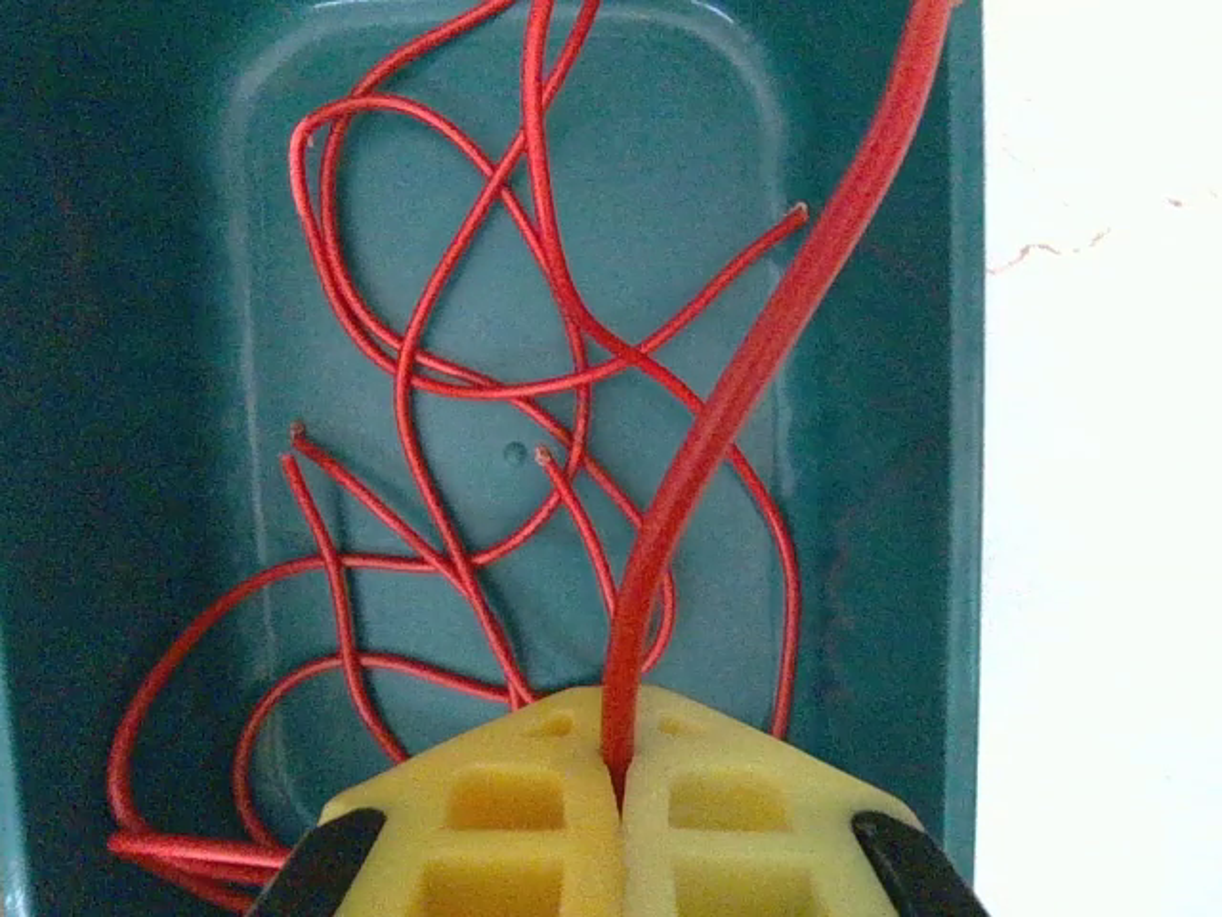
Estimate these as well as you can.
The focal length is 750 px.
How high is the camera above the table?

18.4 cm.

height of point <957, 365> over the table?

6.4 cm.

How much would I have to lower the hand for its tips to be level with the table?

9.2 cm.

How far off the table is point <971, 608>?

6.5 cm.

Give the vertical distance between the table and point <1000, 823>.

0.0 cm.

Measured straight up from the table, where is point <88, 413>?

4.1 cm.

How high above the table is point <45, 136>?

4.7 cm.

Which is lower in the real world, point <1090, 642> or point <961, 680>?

Point <1090, 642>.

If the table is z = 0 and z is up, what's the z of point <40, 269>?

5.0 cm.

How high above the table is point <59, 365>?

4.7 cm.

